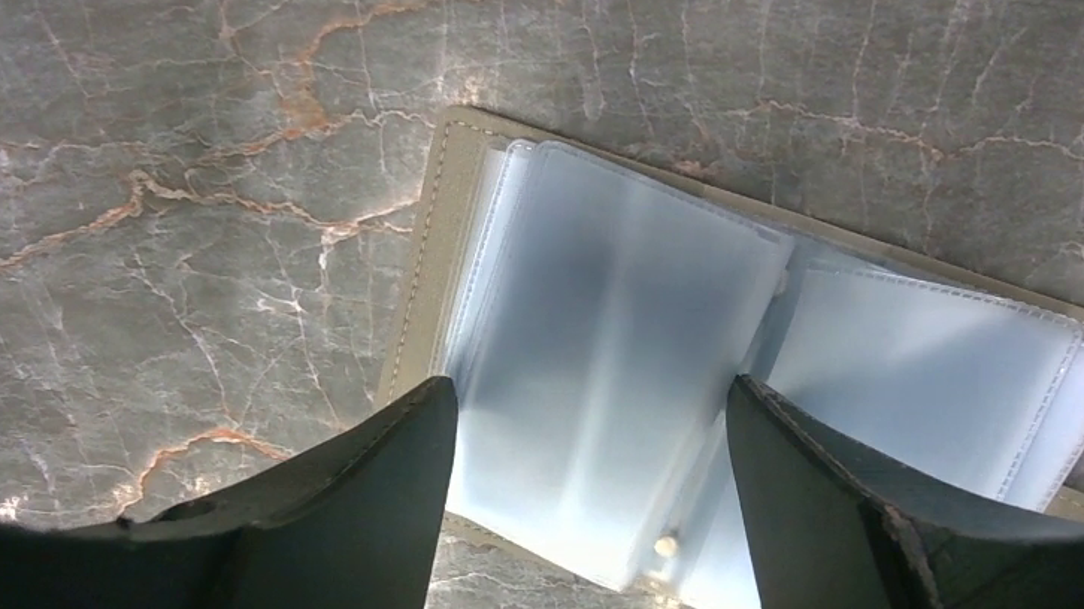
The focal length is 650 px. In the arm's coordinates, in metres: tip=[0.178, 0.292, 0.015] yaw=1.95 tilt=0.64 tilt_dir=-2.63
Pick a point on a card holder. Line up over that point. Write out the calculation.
Card holder: pixel (626, 358)
Going straight down, the gripper lands at: (592, 389)
Error right in the picture: about 0.007 m
Error up in the picture: about 0.008 m
Picture right, in the arm's axes = (cos(yaw), sin(yaw)) = (cos(1.95), sin(1.95)) = (-0.370, 0.929)
Picture up, in the arm's axes = (-sin(yaw), cos(yaw)) = (-0.929, -0.370)
Move = error right * picture right + error up * picture up = 0.007 * (-0.370, 0.929) + 0.008 * (-0.929, -0.370) = (-0.010, 0.004) m
New position = tip + move = (0.178, 0.292) + (-0.010, 0.004) = (0.168, 0.296) m
Distance to move = sqrt((-0.010)^2 + 0.004^2) = 0.011 m
Lined up already (within 0.02 m)? 0.011 < 0.02, so yes
